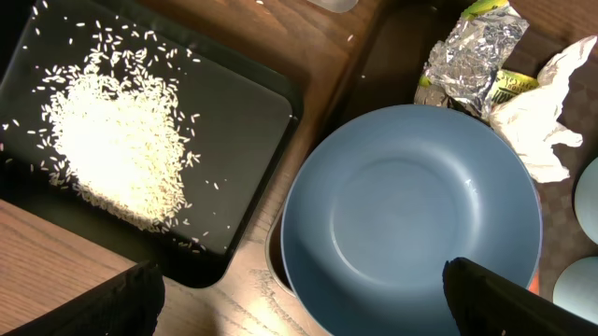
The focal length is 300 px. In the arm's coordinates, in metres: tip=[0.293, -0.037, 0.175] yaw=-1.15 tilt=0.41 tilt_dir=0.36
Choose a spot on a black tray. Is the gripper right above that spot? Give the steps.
Black tray: at (244, 97)
Where the gripper would land: (295, 203)
Error right in the picture ≈ -0.047 m
Error up in the picture ≈ 0.089 m
Picture right, in the arm's axes = (cos(yaw), sin(yaw)) = (cos(-1.15), sin(-1.15)) = (0.408, -0.913)
Picture up, in the arm's axes = (-sin(yaw), cos(yaw)) = (0.913, 0.408)
Move = error right · picture right + error up · picture up = -0.047 · (0.408, -0.913) + 0.089 · (0.913, 0.408) = (0.062, 0.079) m
Target = tip + move = (0.293, -0.037) + (0.062, 0.079) = (0.355, 0.042) m
Length of the move = √(0.062² + 0.079²) = 0.100 m
Lined up (within 0.02 m)? 0.100 ≥ 0.02, so no
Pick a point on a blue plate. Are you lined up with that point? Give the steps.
Blue plate: at (412, 196)
Where the gripper would land: (295, 203)
Error right in the picture ≈ 0.107 m
Error up in the picture ≈ 0.001 m
Picture right, in the arm's axes = (cos(yaw), sin(yaw)) = (cos(-1.15), sin(-1.15)) = (0.408, -0.913)
Picture up, in the arm's axes = (-sin(yaw), cos(yaw)) = (0.913, 0.408)
Move = error right · picture right + error up · picture up = 0.107 · (0.408, -0.913) + 0.001 · (0.913, 0.408) = (0.045, -0.097) m
Target = tip + move = (0.293, -0.037) + (0.045, -0.097) = (0.338, -0.134) m
Length of the move = √(0.045² + (-0.097)²) = 0.107 m
Lined up (within 0.02 m)? 0.107 ≥ 0.02, so no
